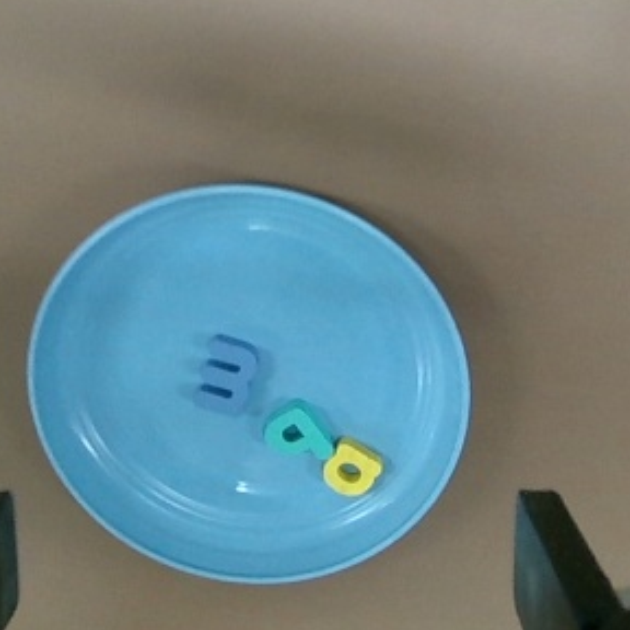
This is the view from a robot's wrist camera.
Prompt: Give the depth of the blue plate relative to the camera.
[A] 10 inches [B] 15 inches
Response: [B] 15 inches

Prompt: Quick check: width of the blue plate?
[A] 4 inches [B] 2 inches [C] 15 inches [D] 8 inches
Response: [D] 8 inches

